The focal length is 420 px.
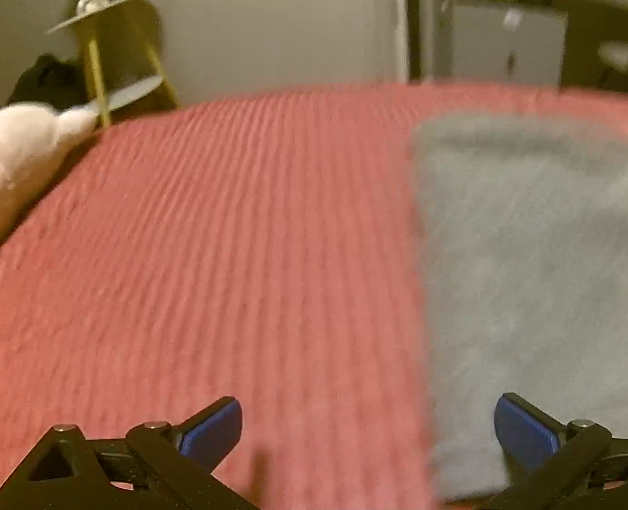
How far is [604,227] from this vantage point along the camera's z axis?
0.194 metres

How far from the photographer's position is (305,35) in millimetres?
1685

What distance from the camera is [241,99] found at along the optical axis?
0.538 metres

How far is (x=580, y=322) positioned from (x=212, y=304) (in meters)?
0.210

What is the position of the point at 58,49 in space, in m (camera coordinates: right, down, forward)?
(-1.261, -1.020, 1.577)

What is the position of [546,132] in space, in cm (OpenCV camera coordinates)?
(15.4, -8.8, 24.6)

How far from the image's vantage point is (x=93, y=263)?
0.318 meters

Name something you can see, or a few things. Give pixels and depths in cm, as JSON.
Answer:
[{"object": "grey pants", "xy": [605, 277], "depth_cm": 17.9}, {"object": "red bedspread", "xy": [210, 266], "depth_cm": 28.8}]

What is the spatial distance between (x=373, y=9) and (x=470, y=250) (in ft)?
5.776

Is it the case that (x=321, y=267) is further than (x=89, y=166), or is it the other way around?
(x=89, y=166)

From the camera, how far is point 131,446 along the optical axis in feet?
0.276

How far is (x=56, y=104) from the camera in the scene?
4.829 ft

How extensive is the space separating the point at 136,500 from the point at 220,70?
1999mm

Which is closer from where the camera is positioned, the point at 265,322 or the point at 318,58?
the point at 265,322

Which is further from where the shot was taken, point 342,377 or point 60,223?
point 60,223

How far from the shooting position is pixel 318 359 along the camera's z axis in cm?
21.7

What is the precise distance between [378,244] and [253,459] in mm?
161

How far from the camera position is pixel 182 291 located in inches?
10.86
